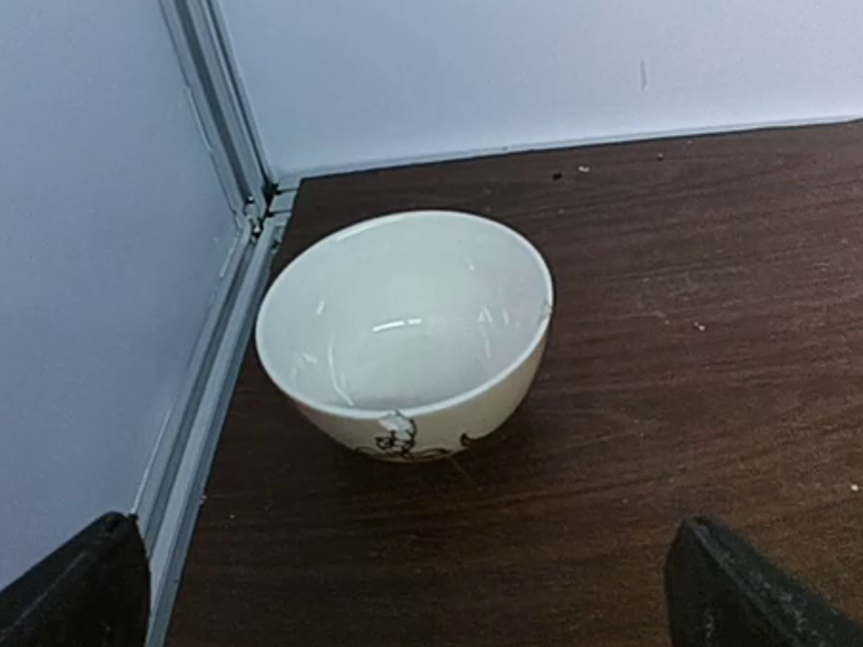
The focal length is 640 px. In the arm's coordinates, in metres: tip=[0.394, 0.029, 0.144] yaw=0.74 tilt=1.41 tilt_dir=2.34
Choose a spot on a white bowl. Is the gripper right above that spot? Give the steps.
White bowl: pixel (405, 331)
Where the gripper would land: below the picture
Gap right in the picture: about -0.019 m
Gap up in the picture: about 0.163 m
Picture right, in the arm's axes = (cos(yaw), sin(yaw)) = (cos(0.74), sin(0.74)) = (0.738, 0.674)
Picture up, in the arm's axes = (-sin(yaw), cos(yaw)) = (-0.674, 0.738)
Move = gap right * picture right + gap up * picture up = -0.019 * (0.738, 0.674) + 0.163 * (-0.674, 0.738) = (-0.124, 0.107) m
Goal = tip + move = (0.394, 0.029) + (-0.124, 0.107) = (0.270, 0.136) m
Length of the move = sqrt((-0.124)^2 + 0.107^2) = 0.164 m
Lined up (within 0.02 m)? 0.164 >= 0.02, so no
